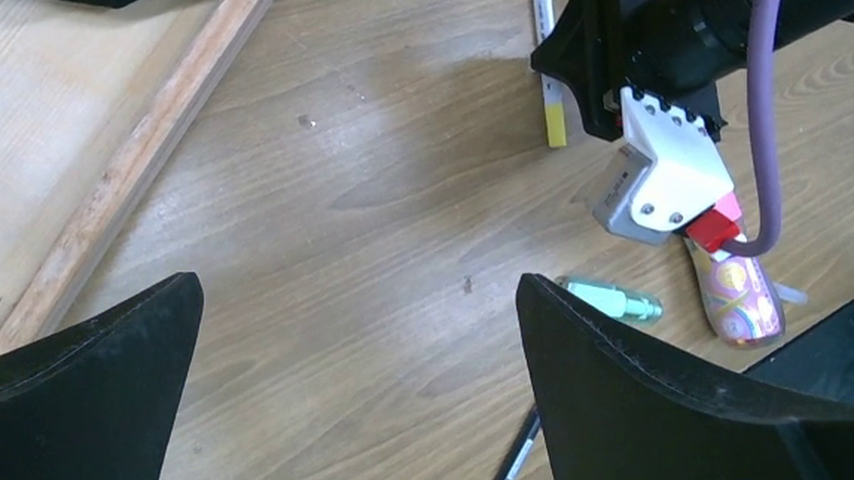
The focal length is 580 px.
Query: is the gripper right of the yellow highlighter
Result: no
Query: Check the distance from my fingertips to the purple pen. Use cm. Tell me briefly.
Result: Approximately 30.0 cm.
